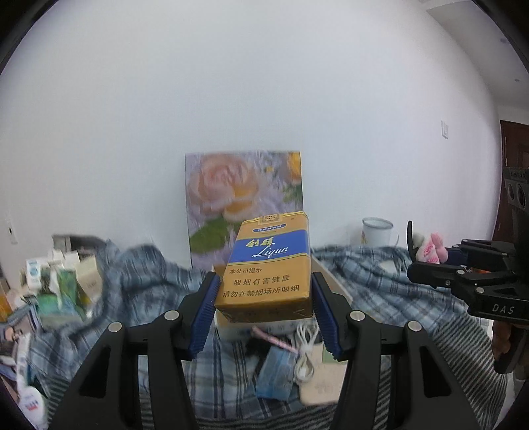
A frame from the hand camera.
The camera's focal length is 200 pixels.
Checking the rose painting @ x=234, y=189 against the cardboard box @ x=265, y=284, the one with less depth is the cardboard box.
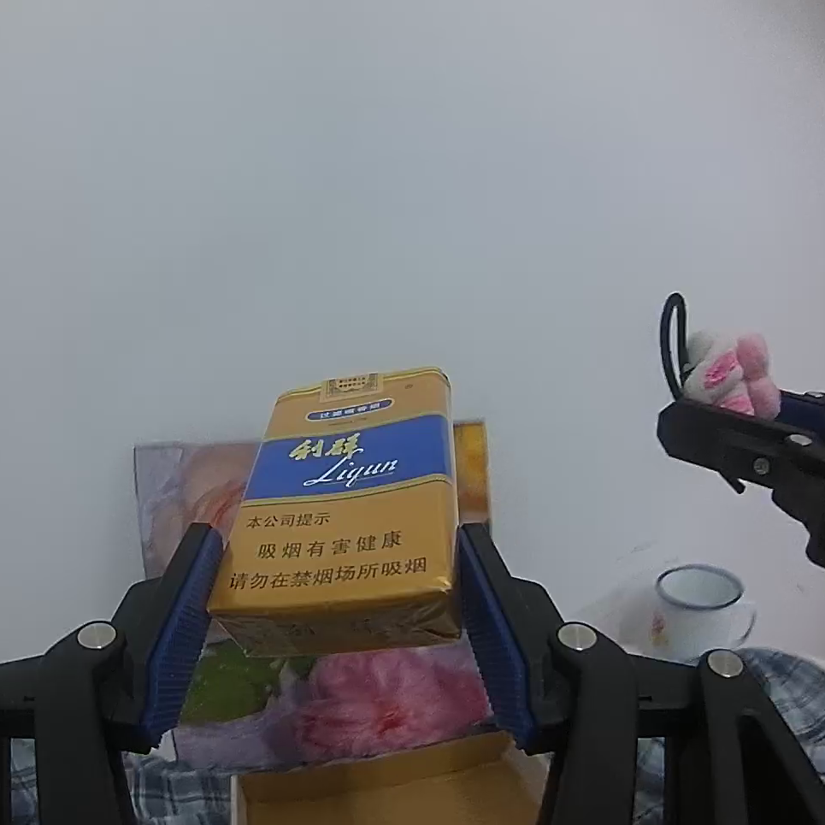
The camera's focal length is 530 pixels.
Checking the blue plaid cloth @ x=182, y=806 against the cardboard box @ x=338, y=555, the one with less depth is the cardboard box.
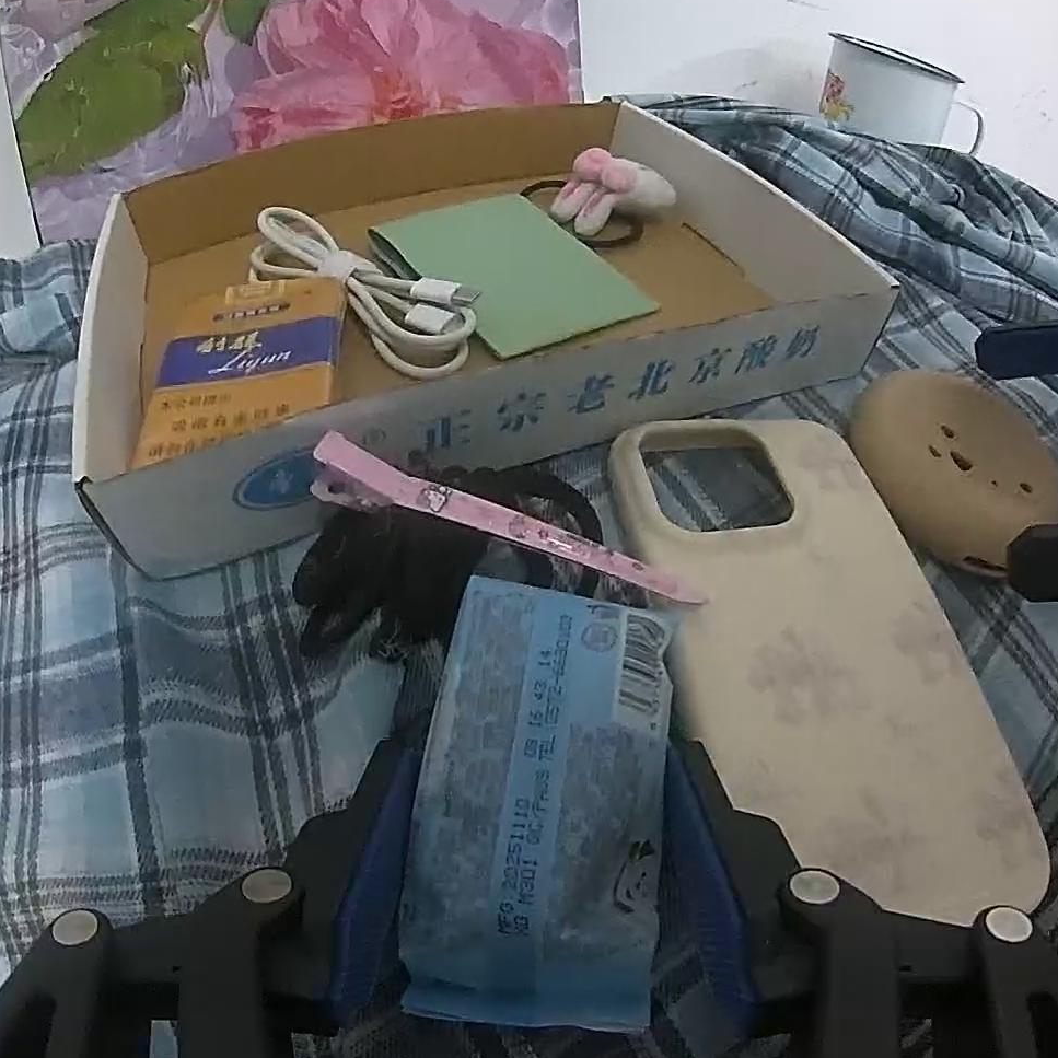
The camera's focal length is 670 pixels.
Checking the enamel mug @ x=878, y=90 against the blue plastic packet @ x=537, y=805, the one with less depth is the blue plastic packet.
